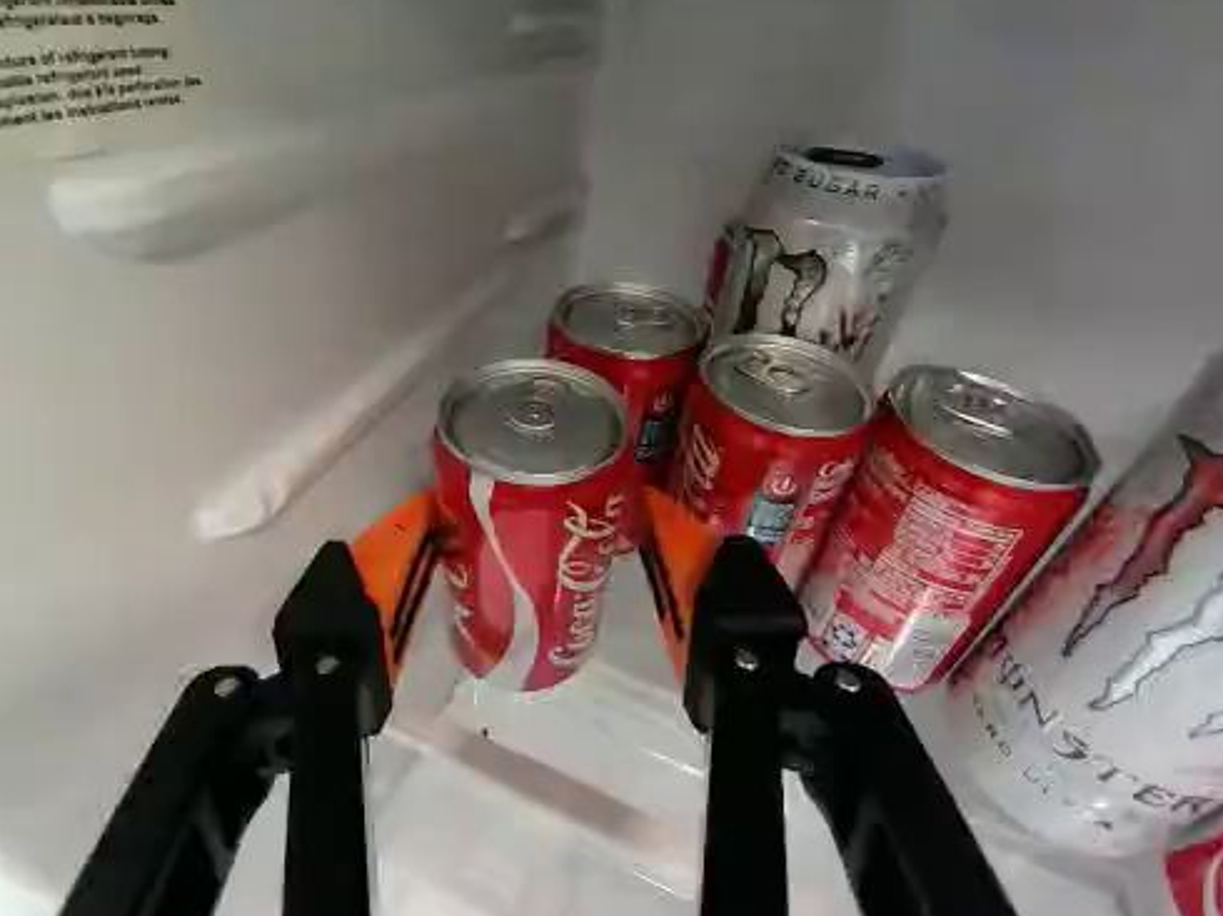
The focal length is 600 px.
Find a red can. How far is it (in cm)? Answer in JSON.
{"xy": [532, 530], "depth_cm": 15.5}
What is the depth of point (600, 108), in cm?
32.3
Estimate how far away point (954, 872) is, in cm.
8.6
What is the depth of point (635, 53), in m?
0.307
